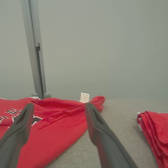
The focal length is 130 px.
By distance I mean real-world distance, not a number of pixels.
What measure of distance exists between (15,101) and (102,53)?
453mm

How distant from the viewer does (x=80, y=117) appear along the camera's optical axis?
10.69 inches

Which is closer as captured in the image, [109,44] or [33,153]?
[33,153]

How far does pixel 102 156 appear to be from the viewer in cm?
7.2

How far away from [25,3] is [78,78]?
0.414m

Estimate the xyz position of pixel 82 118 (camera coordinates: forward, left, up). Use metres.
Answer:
(0.269, 0.003, -0.074)

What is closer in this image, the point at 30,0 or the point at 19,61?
the point at 30,0

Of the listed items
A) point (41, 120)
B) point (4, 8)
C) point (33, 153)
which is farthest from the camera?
point (4, 8)

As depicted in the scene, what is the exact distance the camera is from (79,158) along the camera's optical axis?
19.3 centimetres

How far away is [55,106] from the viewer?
0.318 meters

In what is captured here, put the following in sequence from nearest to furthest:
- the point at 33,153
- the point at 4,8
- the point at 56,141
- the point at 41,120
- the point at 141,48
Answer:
the point at 33,153, the point at 56,141, the point at 41,120, the point at 4,8, the point at 141,48

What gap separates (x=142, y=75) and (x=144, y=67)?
44mm

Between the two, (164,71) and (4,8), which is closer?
(4,8)

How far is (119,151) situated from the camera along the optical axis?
0.222 feet

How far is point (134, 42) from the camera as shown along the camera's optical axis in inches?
25.53

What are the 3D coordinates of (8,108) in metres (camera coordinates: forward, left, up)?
(0.312, 0.207, -0.065)

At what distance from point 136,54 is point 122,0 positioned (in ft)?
0.768

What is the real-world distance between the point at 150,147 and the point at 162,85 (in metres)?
0.602

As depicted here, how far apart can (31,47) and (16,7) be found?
176mm

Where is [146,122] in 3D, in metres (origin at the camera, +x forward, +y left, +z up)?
(0.248, -0.110, -0.070)

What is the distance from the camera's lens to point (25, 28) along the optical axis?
0.558 m

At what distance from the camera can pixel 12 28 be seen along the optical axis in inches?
21.58

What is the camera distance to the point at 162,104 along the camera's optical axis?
1.296 ft
